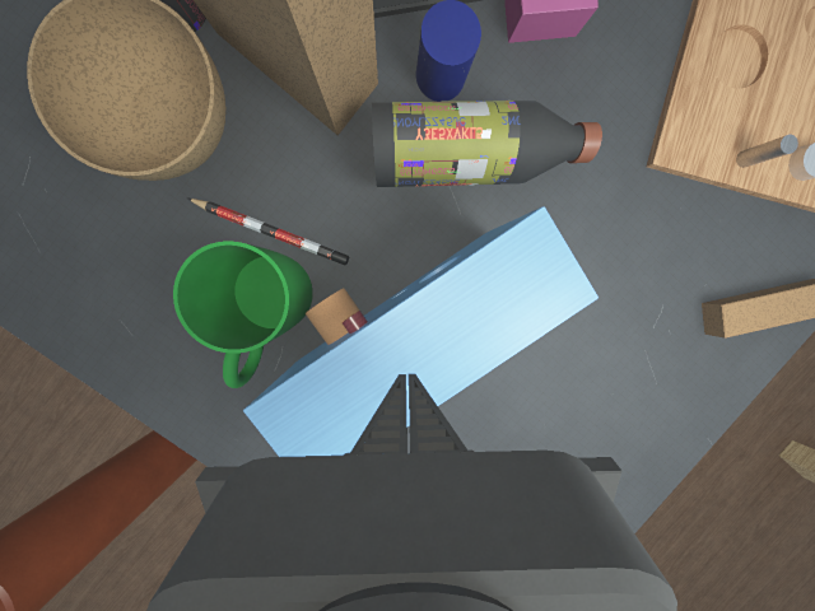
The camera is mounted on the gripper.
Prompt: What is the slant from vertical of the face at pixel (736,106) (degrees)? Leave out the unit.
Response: 90

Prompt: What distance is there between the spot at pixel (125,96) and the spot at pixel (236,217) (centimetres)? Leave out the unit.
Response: 13

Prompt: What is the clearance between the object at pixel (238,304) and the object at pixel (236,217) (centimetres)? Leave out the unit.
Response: 1

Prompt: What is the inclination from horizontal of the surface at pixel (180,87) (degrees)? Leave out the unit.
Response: 1

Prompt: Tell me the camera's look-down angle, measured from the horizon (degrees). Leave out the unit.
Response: 84

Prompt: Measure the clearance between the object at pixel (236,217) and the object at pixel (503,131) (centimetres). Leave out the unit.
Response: 6

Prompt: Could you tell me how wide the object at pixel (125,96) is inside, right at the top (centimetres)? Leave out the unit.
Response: 12

